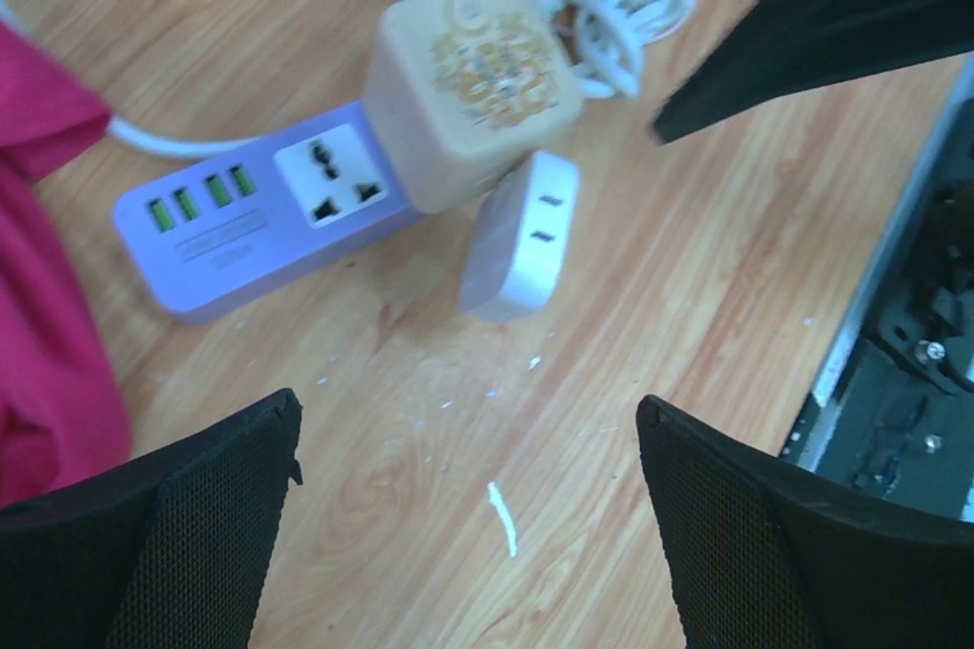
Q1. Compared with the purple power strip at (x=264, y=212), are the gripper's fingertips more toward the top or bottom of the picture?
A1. bottom

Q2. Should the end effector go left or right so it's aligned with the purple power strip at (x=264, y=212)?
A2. left

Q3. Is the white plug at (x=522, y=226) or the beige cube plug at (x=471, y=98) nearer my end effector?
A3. the white plug

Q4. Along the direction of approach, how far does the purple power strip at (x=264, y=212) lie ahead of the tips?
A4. 0.091 meters

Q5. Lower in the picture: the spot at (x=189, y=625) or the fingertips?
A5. the spot at (x=189, y=625)

